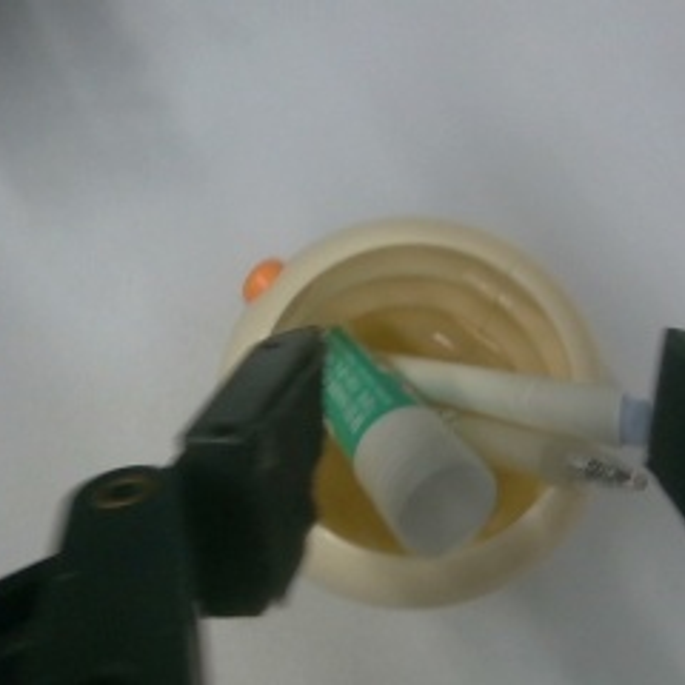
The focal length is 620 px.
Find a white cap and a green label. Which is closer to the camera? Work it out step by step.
White cap: at (426, 478), depth ≈ 13.2 cm
Green label: at (363, 389), depth ≈ 15.5 cm
Depths: 13.2 < 15.5
Answer: white cap
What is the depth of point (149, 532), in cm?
6.1
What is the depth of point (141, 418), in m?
0.243
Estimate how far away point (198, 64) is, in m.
0.285
